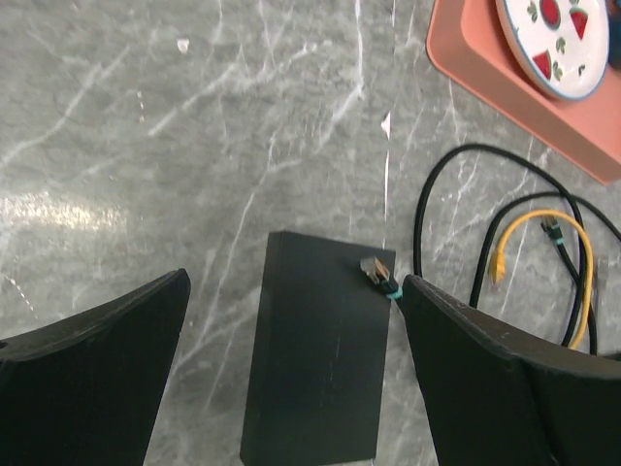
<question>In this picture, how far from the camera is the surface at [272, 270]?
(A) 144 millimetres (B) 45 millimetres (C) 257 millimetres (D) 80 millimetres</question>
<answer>C</answer>
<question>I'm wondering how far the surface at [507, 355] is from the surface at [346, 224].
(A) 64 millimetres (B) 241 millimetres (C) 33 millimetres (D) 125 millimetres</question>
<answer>B</answer>
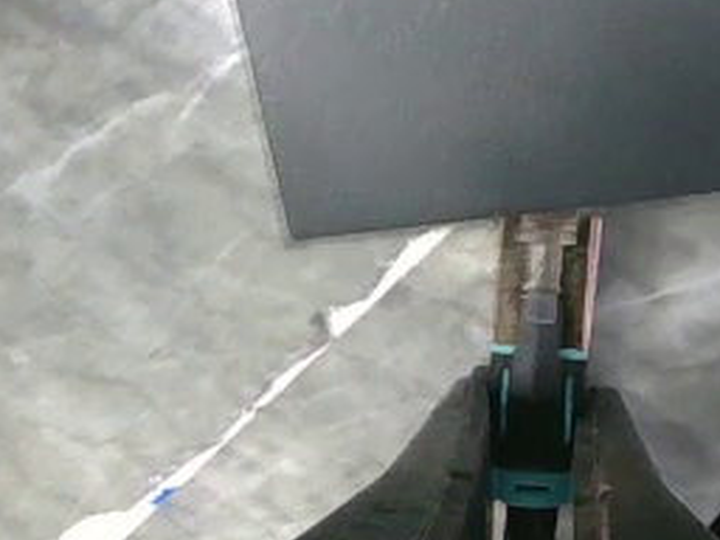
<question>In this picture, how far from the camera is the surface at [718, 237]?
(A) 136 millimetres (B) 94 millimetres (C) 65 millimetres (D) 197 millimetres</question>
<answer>A</answer>
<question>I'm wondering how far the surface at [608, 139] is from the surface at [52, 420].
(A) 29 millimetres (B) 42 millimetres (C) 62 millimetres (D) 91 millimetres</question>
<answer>D</answer>
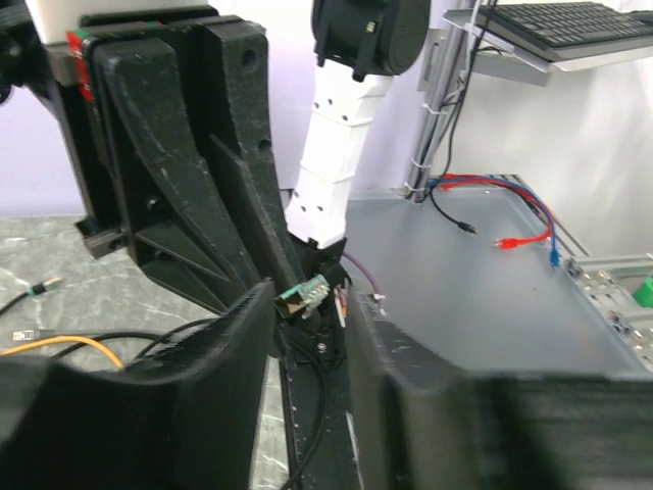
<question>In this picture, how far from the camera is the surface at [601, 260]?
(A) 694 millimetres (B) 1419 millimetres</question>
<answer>A</answer>
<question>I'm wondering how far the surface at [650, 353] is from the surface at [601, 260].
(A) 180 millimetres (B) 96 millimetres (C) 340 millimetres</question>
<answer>A</answer>
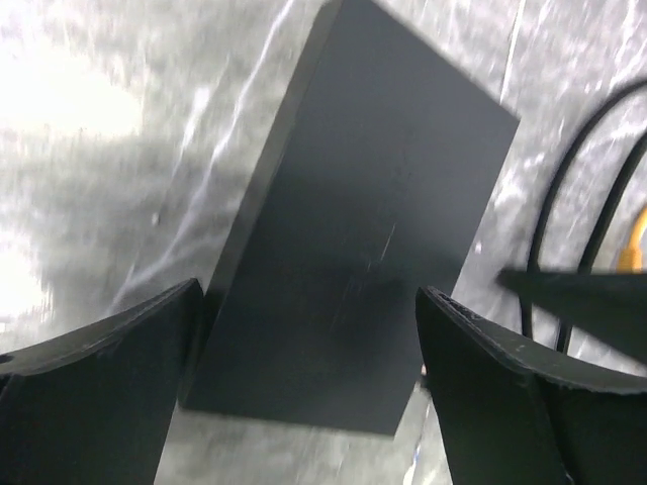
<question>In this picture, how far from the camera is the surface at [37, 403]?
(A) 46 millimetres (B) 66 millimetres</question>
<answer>B</answer>
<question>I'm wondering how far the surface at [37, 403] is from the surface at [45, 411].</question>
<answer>3 millimetres</answer>
